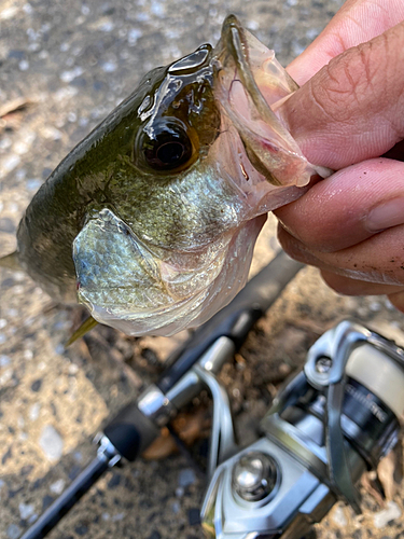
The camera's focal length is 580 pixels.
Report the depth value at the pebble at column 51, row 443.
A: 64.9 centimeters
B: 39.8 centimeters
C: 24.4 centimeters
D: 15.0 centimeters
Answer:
C
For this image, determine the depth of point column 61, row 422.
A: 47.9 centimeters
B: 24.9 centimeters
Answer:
B
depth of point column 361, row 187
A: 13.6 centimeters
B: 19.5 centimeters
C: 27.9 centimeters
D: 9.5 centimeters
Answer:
A
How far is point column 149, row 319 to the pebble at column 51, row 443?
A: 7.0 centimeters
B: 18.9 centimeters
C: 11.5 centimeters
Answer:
C
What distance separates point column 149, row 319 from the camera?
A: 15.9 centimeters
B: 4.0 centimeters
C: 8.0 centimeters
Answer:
A
